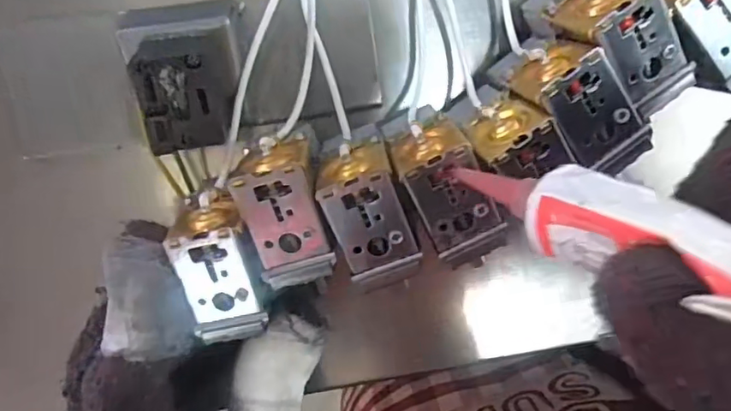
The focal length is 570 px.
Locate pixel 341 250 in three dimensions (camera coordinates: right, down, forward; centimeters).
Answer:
(-0.8, 1.4, 17.9)

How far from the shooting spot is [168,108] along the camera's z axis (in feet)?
0.61

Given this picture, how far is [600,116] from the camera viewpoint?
176mm

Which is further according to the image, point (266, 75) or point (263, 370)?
point (266, 75)

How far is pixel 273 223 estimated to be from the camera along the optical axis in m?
0.17

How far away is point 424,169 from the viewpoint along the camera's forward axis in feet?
0.56

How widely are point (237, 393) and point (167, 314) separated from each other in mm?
38

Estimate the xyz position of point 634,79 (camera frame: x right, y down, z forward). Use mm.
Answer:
(84, -39, 178)

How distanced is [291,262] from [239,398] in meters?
0.05

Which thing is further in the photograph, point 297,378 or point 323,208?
point 297,378

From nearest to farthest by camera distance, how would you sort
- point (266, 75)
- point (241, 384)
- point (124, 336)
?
point (124, 336) → point (241, 384) → point (266, 75)

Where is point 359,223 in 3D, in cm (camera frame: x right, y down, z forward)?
(-0.2, 0.6, 17.6)

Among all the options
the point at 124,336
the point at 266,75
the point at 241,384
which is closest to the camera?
the point at 124,336

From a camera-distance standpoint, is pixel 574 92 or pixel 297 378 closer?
pixel 574 92

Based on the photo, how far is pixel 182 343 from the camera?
0.574 ft

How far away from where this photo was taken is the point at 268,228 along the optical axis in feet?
0.57

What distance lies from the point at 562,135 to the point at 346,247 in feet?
0.25

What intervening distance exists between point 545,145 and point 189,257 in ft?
0.37

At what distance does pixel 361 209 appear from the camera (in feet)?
0.57

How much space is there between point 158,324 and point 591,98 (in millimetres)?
147

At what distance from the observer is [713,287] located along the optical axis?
0.325ft

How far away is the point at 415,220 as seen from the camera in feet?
0.58

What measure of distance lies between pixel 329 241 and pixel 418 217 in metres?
0.03
